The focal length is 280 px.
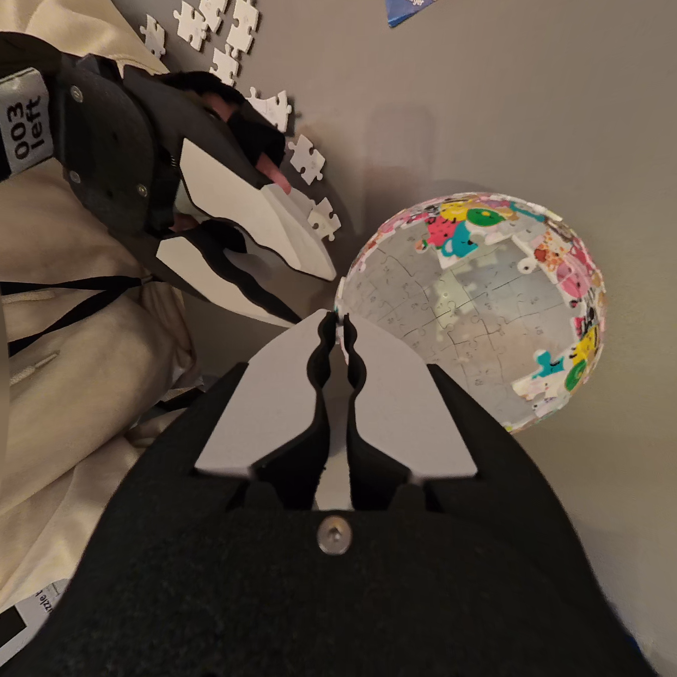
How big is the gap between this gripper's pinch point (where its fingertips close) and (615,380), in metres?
0.20

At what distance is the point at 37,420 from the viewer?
287 millimetres

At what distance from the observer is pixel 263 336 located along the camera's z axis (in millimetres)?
335

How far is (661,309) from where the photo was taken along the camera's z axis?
0.559ft

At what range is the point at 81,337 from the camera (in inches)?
12.57

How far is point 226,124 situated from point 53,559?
0.46 meters

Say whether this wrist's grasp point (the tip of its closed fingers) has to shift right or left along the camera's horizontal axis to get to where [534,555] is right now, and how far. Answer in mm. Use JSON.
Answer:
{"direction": "right", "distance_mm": 35}

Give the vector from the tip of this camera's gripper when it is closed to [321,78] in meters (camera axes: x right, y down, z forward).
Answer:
(-0.013, -0.193, 0.079)

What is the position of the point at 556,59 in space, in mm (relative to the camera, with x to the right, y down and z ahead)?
(123, -158, 161)

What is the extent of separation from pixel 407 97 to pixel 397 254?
0.16m

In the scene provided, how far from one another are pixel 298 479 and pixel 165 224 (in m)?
0.16

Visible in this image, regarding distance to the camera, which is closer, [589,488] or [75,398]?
[589,488]

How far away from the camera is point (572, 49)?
6.17 inches

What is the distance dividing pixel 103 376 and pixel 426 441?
15.72 inches

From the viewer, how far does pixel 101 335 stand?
0.33m

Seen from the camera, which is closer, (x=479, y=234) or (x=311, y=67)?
(x=479, y=234)

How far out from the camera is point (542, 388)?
10.5 centimetres

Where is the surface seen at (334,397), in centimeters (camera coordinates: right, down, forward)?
(-0.4, 6.5, 31.2)

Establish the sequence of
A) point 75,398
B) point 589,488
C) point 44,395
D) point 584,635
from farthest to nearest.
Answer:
1. point 75,398
2. point 44,395
3. point 589,488
4. point 584,635

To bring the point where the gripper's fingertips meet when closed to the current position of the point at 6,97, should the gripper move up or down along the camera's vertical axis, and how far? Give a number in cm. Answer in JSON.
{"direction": "up", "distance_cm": 8.4}

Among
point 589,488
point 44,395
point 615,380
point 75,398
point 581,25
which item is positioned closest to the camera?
point 581,25

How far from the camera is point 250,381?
3.40 inches

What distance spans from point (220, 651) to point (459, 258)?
0.12 metres

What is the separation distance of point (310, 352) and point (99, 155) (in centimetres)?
15.2

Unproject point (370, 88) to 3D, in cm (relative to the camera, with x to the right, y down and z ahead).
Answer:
(2.3, -18.3, 20.8)

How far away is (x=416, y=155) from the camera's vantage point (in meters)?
0.21

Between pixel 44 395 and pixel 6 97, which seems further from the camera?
pixel 44 395
